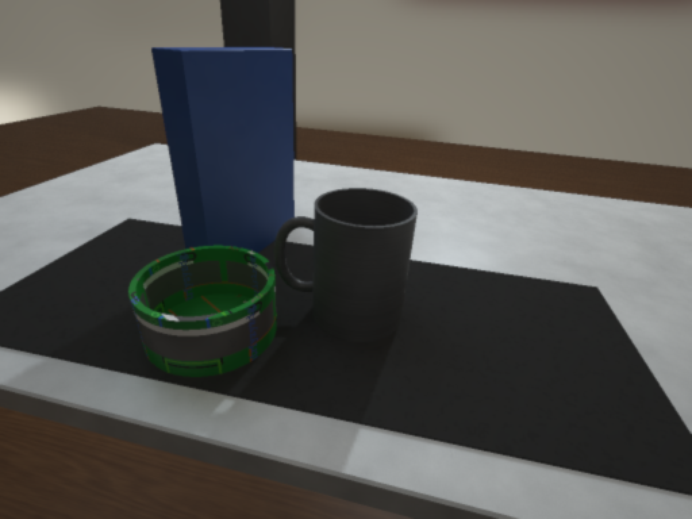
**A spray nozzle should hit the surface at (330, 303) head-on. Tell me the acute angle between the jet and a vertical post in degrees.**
90°

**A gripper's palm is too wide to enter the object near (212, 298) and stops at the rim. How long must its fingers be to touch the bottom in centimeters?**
5.3 centimetres

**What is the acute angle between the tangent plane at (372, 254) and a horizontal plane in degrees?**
90°

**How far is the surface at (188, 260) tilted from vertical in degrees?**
1°

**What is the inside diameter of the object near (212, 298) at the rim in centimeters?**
10.5 centimetres

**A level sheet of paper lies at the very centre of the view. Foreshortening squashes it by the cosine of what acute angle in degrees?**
60°

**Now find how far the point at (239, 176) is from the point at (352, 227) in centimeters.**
17.6 centimetres

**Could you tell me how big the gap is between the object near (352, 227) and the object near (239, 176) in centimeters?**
7.7 centimetres

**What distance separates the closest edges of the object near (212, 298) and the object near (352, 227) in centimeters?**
0.6 centimetres

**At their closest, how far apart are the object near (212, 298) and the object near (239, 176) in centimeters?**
1.4 centimetres

